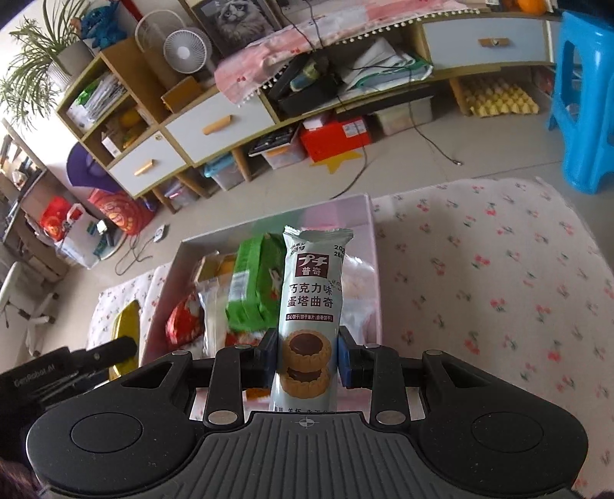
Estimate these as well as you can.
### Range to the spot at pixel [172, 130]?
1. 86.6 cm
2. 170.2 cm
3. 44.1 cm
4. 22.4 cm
1. 86.6 cm

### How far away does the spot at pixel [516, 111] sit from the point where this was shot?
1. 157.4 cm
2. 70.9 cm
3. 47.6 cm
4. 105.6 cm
2. 70.9 cm

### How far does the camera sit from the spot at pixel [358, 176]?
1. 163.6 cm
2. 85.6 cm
2. 85.6 cm

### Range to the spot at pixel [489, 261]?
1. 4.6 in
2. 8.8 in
2. 8.8 in

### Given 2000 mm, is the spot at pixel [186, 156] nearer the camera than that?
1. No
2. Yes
2. Yes

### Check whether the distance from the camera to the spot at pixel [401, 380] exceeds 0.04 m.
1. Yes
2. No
1. Yes

